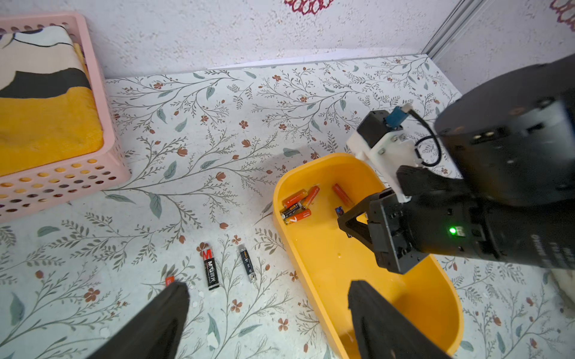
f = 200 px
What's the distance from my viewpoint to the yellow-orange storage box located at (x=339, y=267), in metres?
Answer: 0.287 m
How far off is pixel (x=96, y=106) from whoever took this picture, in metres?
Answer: 0.242 m
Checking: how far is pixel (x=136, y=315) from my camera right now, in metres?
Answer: 0.063 m
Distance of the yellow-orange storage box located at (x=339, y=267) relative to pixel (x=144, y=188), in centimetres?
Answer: 29.7 cm
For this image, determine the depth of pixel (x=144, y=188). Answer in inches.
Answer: 11.4 in
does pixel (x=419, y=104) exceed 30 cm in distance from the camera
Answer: yes
